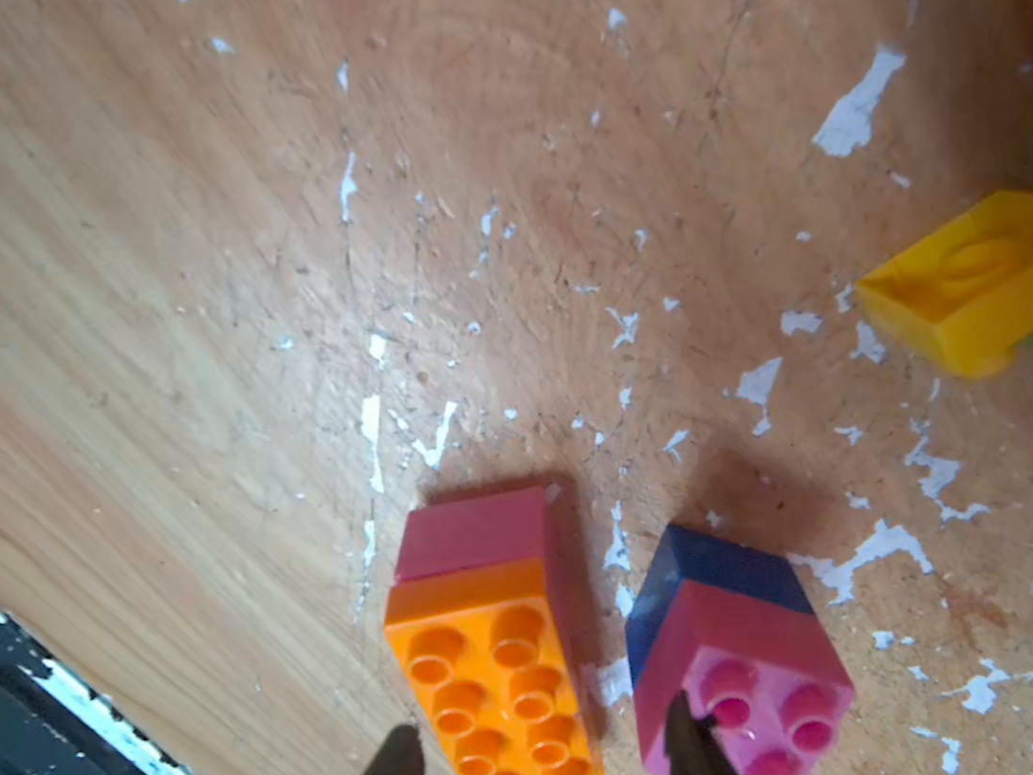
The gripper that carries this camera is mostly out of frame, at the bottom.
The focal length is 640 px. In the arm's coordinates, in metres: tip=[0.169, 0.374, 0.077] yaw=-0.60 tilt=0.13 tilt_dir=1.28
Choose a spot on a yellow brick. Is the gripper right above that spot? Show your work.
Yellow brick: at (1000, 278)
Going straight down, the gripper lands at: (558, 644)
Offset right in the picture ≈ 0.069 m
Offset up in the picture ≈ 0.063 m
Picture right, in the arm's axes = (cos(yaw), sin(yaw)) = (cos(-0.60), sin(-0.60)) = (0.825, -0.565)
Picture up, in the arm's axes = (-sin(yaw), cos(yaw)) = (0.565, 0.825)
Move = offset right × picture right + offset up × picture up = 0.069 × (0.825, -0.565) + 0.063 × (0.565, 0.825) = (0.093, 0.013) m
New position = tip + move = (0.169, 0.374) + (0.093, 0.013) = (0.262, 0.387) m
Distance to move = √(0.093² + 0.013²) = 0.094 m
Lined up (within 0.02 m)? 0.094 ≥ 0.02, so no
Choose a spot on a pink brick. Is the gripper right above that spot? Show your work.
Pink brick: at (767, 705)
Going straight down, the gripper lands at: (558, 644)
Offset right in the picture ≈ 0.038 m
Offset up in the picture ≈ -0.010 m
Picture right, in the arm's axes = (cos(yaw), sin(yaw)) = (cos(-0.60), sin(-0.60)) = (0.825, -0.565)
Picture up, in the arm's axes = (-sin(yaw), cos(yaw)) = (0.565, 0.825)
Move = offset right × picture right + offset up × picture up = 0.038 × (0.825, -0.565) + (-0.010) × (0.565, 0.825) = (0.026, -0.030) m
New position = tip + move = (0.169, 0.374) + (0.026, -0.030) = (0.195, 0.344) m
Distance to move = √(0.026² + (-0.030)²) = 0.040 m
Lined up (within 0.02 m)? 0.040 ≥ 0.02, so no
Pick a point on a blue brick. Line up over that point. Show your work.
Blue brick: at (725, 562)
Going straight down, the gripper lands at: (558, 644)
Offset right in the picture ≈ 0.036 m
Offset up in the picture ≈ -0.001 m
Picture right, in the arm's axes = (cos(yaw), sin(yaw)) = (cos(-0.60), sin(-0.60)) = (0.825, -0.565)
Picture up, in the arm's axes = (-sin(yaw), cos(yaw)) = (0.565, 0.825)
Move = offset right × picture right + offset up × picture up = 0.036 × (0.825, -0.565) + (-0.001) × (0.565, 0.825) = (0.029, -0.021) m
New position = tip + move = (0.169, 0.374) + (0.029, -0.021) = (0.198, 0.353) m
Distance to move = √(0.029² + (-0.021)²) = 0.036 m
Lined up before moving (within 0.02 m)? 0.036 ≥ 0.02, so no
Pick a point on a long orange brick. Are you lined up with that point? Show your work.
Long orange brick: at (497, 695)
Going straight down, the gripper lands at: (558, 644)
Offset right in the picture ≈ -0.012 m
Offset up in the picture ≈ -0.013 m
Picture right, in the arm's axes = (cos(yaw), sin(yaw)) = (cos(-0.60), sin(-0.60)) = (0.825, -0.565)
Picture up, in the arm's axes = (-sin(yaw), cos(yaw)) = (0.565, 0.825)
Move = offset right × picture right + offset up × picture up = -0.012 × (0.825, -0.565) + (-0.013) × (0.565, 0.825) = (-0.017, -0.004) m
New position = tip + move = (0.169, 0.374) + (-0.017, -0.004) = (0.152, 0.370) m
Distance to move = √((-0.017)² + (-0.004)²) = 0.017 m
Lined up (within 0.02 m)? 0.017 < 0.02, so yes
